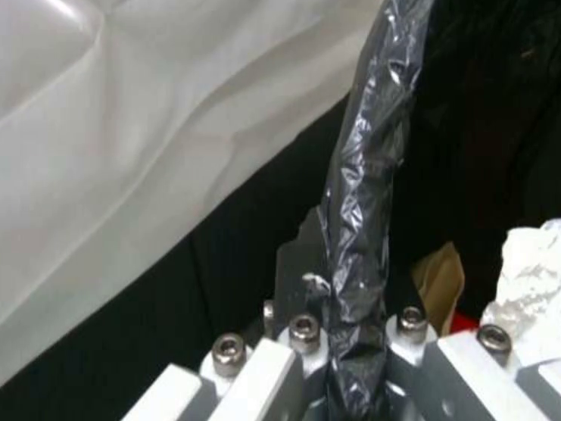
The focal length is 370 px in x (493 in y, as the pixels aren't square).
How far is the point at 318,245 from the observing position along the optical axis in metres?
0.112

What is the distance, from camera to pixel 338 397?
0.088 meters

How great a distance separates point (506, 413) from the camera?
64 millimetres

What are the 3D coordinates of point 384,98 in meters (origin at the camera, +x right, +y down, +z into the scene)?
(0.027, -0.022, 0.097)

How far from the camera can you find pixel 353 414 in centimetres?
8.6

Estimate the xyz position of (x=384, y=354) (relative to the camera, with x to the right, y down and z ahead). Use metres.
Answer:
(0.026, 0.027, 0.091)

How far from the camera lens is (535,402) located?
0.241 ft

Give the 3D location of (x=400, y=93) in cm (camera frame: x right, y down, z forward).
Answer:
(3.2, -2.3, 9.7)

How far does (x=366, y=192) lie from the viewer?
3.74 inches

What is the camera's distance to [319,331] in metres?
0.092

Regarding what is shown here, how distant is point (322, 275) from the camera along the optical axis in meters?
0.105

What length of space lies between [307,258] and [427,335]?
0.037 meters

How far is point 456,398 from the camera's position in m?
0.074

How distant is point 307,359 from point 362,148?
0.140 feet
